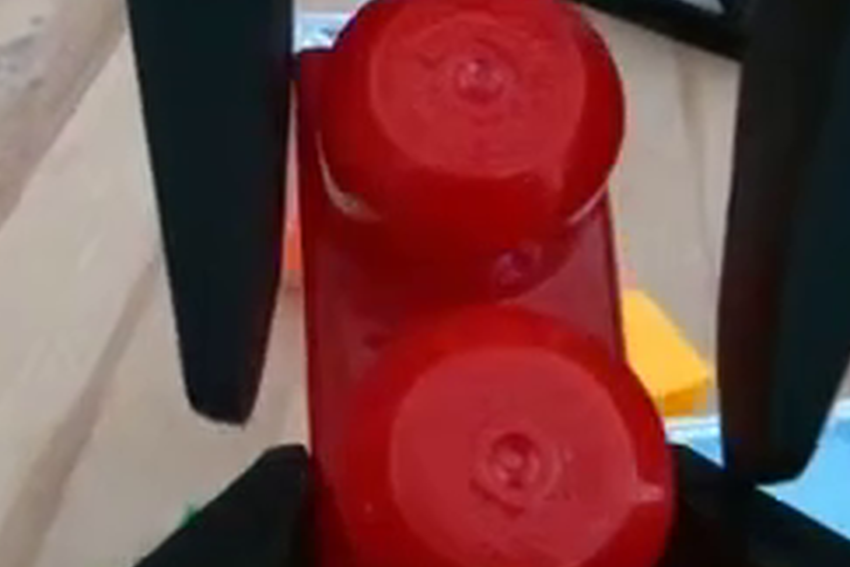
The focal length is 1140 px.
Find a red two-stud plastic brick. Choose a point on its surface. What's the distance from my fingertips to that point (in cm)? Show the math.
Where the fingertips would meet: pixel (472, 489), depth ~ 10.9 cm
Red two-stud plastic brick: pixel (470, 327), depth ~ 8.9 cm
Ahead = object depth - fingertip depth = 8.9 - 10.9 = -2.0 cm
Right of the fingertips ~ -0.2 cm
Down from the fingertips ~ -1.6 cm
Total distance = sqrt(ahead**2 + right**2 + down**2) = sqrt((-2.0)**2 + (-0.2)**2 + (-1.6)**2) = 2.6 cm
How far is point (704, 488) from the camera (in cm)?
9.4
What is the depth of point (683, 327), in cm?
39.6
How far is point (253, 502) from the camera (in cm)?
9.0
